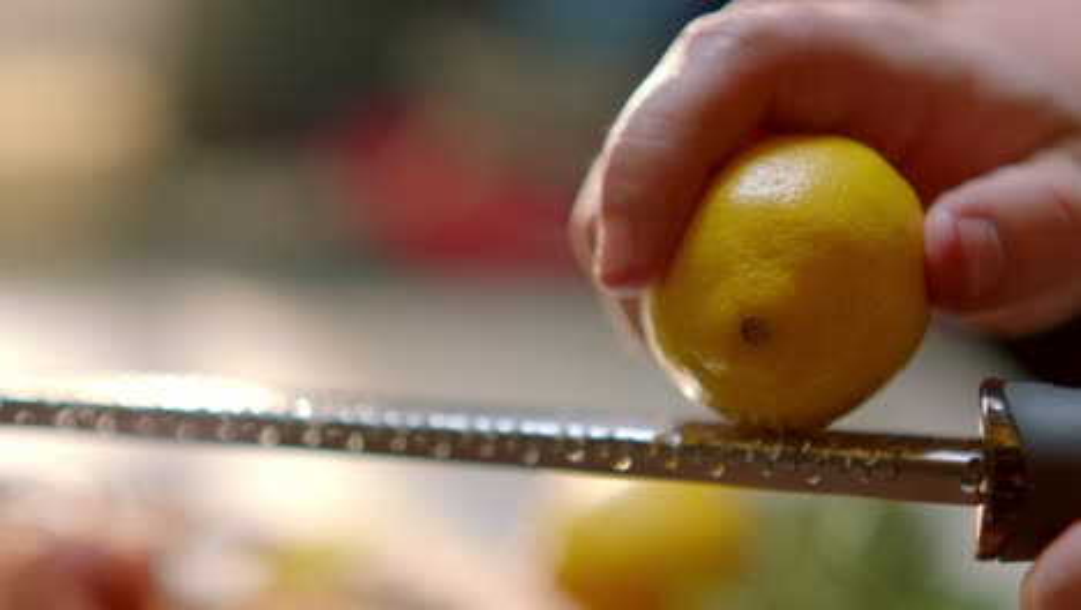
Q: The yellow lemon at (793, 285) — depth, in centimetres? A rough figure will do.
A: 46 cm.
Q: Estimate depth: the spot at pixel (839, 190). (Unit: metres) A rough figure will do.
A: 0.47 m.
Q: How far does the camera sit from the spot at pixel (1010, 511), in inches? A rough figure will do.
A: 17 in.
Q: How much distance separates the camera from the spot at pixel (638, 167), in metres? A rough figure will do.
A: 0.47 m.
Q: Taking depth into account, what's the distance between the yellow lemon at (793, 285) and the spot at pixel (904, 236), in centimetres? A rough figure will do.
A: 3 cm.
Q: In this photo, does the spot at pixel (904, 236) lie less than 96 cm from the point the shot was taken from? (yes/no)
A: Yes.
